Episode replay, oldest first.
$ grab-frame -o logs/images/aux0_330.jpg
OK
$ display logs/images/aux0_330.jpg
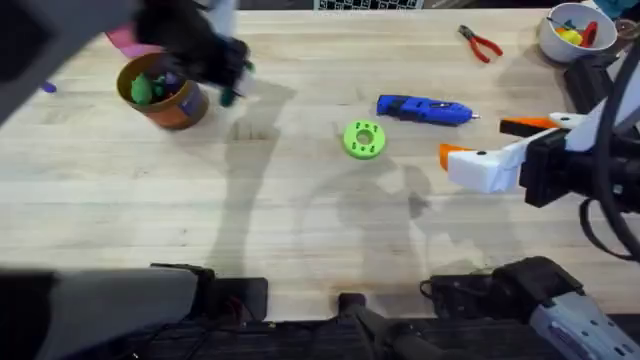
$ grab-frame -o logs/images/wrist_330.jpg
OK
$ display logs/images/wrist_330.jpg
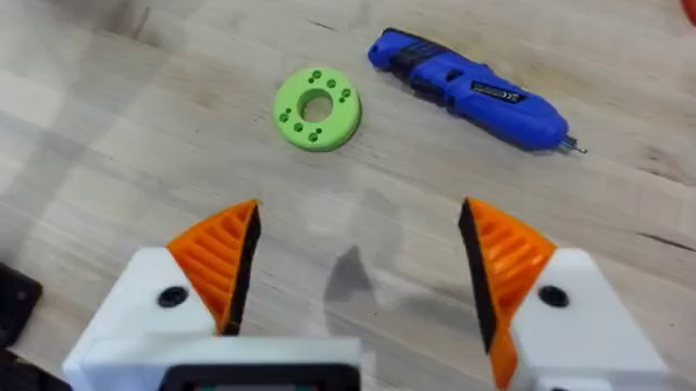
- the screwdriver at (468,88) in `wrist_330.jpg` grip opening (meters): 0.051
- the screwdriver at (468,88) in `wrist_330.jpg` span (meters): 0.233
